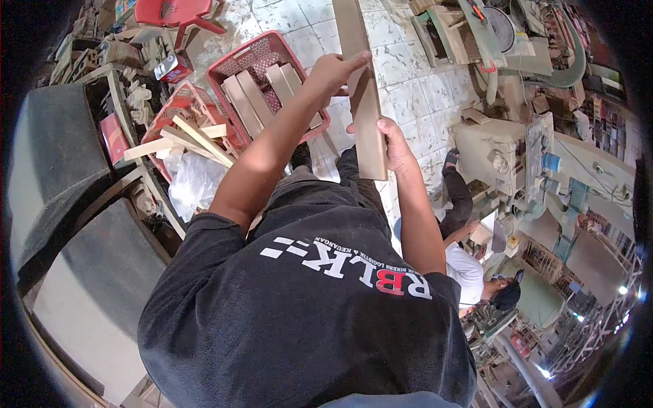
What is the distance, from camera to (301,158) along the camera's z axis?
1.34 m

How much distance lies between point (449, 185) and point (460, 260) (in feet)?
2.24

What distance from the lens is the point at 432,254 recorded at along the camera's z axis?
38.7 cm

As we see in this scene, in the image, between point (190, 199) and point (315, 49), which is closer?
point (190, 199)

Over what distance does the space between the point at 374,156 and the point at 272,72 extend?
0.89m

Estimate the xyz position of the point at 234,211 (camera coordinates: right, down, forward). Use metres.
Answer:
(-0.146, 0.006, 0.300)

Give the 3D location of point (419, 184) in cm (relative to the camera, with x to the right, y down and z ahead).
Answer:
(18.2, -4.7, 39.7)

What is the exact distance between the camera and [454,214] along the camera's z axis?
1247mm

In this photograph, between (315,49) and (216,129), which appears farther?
(315,49)

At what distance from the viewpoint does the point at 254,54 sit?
879 millimetres

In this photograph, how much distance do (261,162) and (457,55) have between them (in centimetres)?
142.8

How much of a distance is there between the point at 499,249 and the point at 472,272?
0.77m

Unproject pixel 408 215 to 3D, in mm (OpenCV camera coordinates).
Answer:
(161, 16, 409)

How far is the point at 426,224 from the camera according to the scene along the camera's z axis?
0.39 metres

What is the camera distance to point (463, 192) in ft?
4.23

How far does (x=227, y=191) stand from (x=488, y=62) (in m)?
1.36

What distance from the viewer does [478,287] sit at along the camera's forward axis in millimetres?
915

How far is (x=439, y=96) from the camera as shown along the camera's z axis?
1.32m

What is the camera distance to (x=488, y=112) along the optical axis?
1.43m

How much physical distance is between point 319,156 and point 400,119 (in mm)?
644
